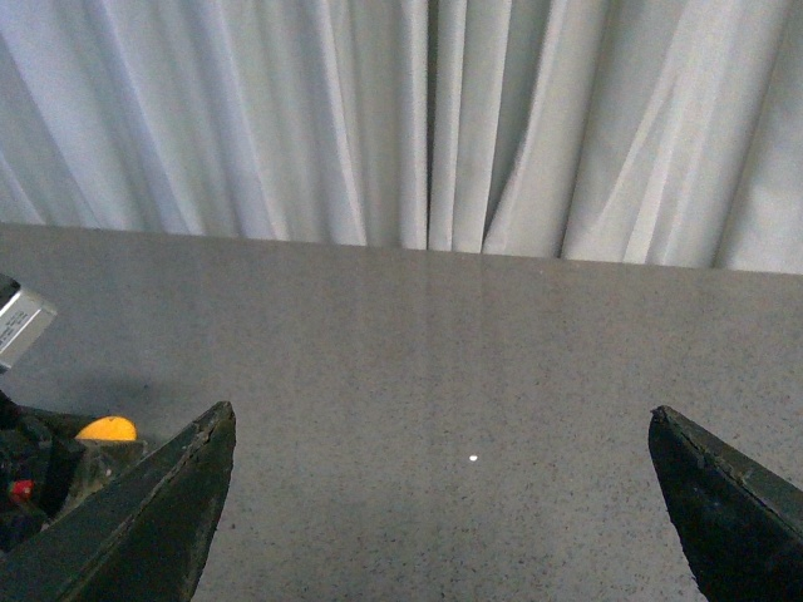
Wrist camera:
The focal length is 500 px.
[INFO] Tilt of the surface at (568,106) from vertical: 6 degrees
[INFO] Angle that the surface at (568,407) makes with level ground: 0 degrees
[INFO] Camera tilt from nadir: 58 degrees
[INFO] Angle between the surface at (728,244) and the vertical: 6 degrees
